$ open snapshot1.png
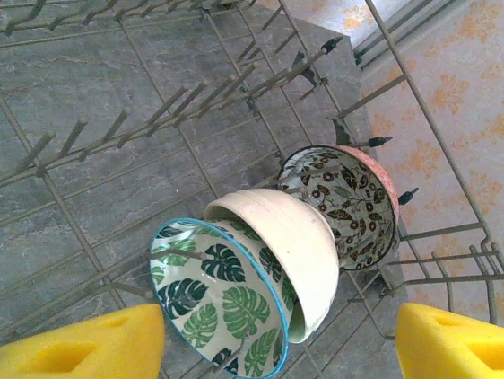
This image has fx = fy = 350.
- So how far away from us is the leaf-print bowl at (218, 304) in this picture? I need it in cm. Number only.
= 28.6
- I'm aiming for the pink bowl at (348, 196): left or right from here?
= right
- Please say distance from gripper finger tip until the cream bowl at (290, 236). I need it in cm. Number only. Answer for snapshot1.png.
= 11.9
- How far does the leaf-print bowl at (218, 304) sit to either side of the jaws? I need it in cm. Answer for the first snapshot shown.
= left by 5.1
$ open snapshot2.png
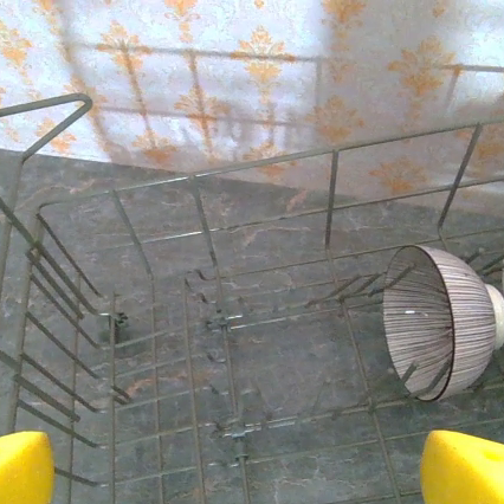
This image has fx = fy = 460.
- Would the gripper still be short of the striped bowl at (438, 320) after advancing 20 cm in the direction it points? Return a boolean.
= true
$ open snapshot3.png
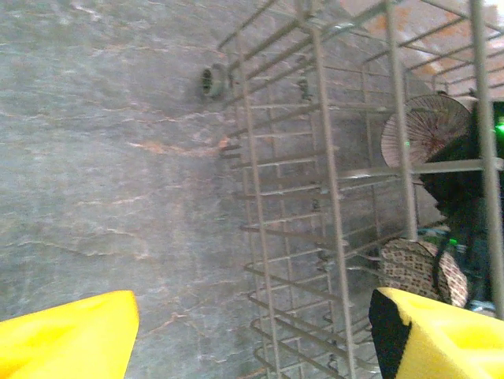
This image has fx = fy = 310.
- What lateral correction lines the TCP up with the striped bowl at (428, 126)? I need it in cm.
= right by 23.7
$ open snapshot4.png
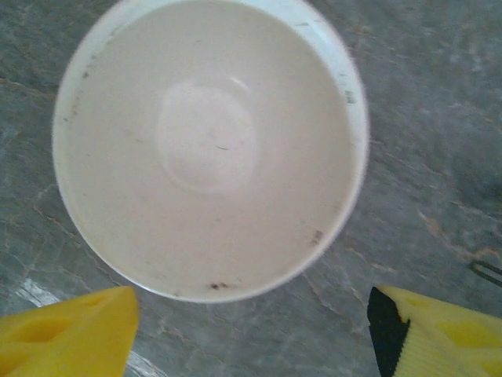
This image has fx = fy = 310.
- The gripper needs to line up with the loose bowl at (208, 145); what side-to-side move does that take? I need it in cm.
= left by 2.1
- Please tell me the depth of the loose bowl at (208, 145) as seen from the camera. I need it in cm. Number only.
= 14.7
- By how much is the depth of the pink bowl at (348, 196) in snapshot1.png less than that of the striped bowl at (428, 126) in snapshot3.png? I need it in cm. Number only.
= 6.8
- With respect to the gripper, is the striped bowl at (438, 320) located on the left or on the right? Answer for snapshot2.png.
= right
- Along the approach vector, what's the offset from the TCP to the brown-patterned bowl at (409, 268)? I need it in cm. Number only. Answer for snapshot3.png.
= 24.1
